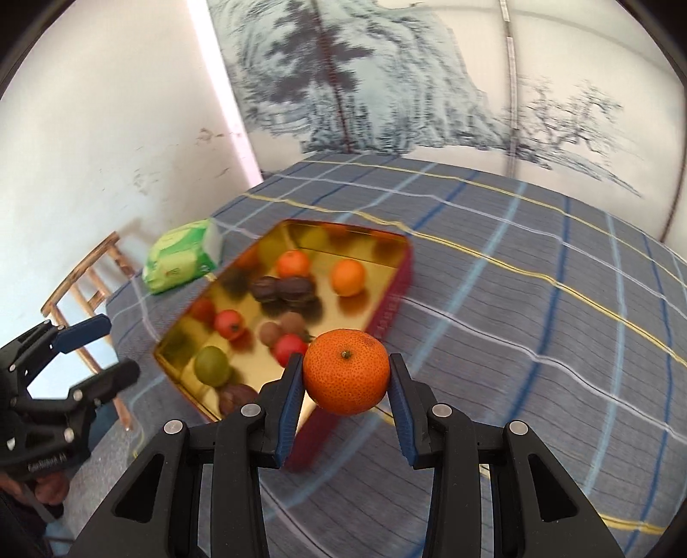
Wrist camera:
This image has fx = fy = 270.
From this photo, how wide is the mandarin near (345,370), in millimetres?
Approximately 36 mm.
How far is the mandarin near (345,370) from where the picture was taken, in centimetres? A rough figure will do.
Maybe 10 cm.
